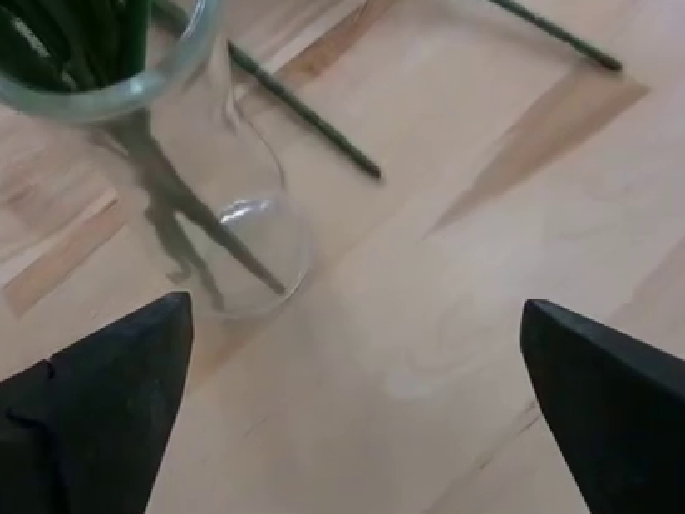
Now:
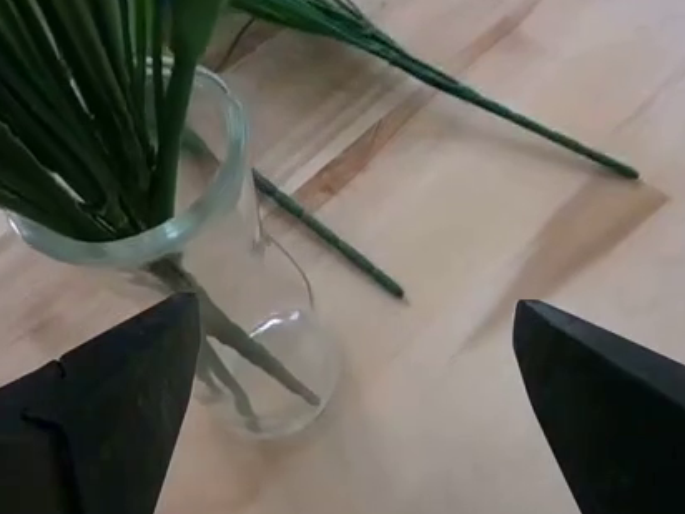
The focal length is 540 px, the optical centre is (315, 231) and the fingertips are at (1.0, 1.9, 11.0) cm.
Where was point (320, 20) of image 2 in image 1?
out of view
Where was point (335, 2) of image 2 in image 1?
out of view
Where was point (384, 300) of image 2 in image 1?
[361, 178]
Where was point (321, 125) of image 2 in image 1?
[308, 3]
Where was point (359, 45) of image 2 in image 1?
out of view
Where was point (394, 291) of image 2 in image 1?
[372, 171]
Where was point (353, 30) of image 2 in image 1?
out of view
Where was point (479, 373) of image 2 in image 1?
[450, 251]
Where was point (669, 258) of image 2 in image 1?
[642, 149]
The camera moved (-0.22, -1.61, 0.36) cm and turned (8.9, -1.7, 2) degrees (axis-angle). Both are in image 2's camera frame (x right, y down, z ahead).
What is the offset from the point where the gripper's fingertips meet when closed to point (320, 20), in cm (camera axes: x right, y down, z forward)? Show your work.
Match in image 1: out of view, so can't triangulate
Estimated depth ≈ 27.7 cm
Right of the camera = (x - centre x) · depth / focal length = (320 - 315) · 27.7 / 540 = 0.3 cm
Down from the camera = (y - centre y) · depth / focal length = (20 - 231) · 27.7 / 540 = -10.8 cm
Offset = (right, down, depth) - fingertips = (0.3, -10.8, 27.7) - (1.0, 1.9, 11.0) = (-0.7, -12.7, 16.7) cm
Is that point where the fingertips would close? no
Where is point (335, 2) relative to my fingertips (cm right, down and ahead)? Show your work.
Match in image 1: out of view, so can't triangulate
Estimated depth ≈ 30.7 cm
Right of the camera = (x - centre x) · depth / focal length = (335 - 315) · 30.7 / 540 = 1.1 cm
Down from the camera = (y - centre y) · depth / focal length = (2 - 231) · 30.7 / 540 = -13.0 cm
Offset = (right, down, depth) - fingertips = (1.1, -13.0, 30.7) - (1.0, 1.9, 11.0) = (0.1, -14.9, 19.7) cm
Is that point where the fingertips would close? no
